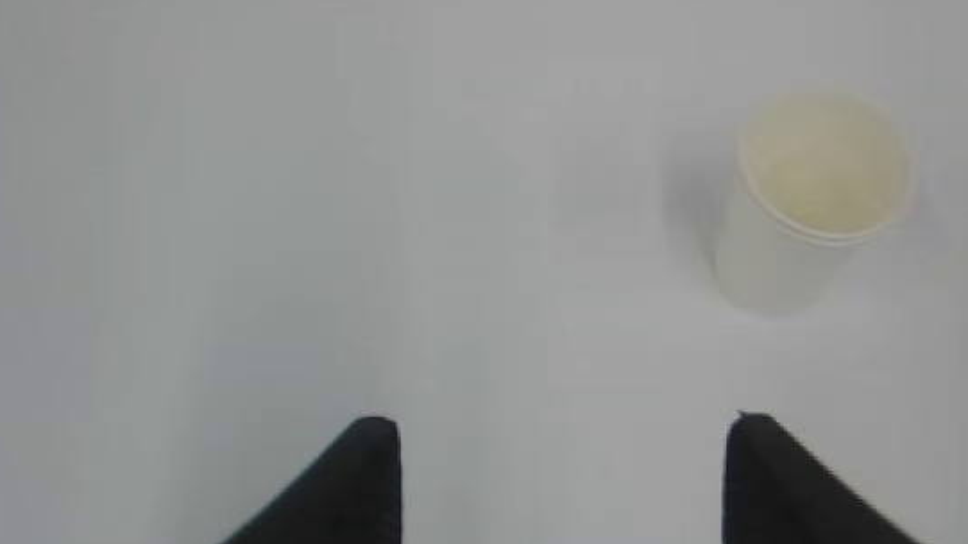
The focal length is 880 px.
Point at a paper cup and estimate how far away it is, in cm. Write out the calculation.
Location: (823, 179)
Edge pixels: (795, 309), (840, 95)
Span in pixels = √((840 - 795)² + (309 - 95)²) = 219 px
Physical span ≈ 9.6 cm
Distance = focal length · physical span / span in pixels = 880 · 9.6 / 219 = 38.6 cm
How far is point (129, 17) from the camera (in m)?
0.486
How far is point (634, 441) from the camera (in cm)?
37.3
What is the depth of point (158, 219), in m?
0.419
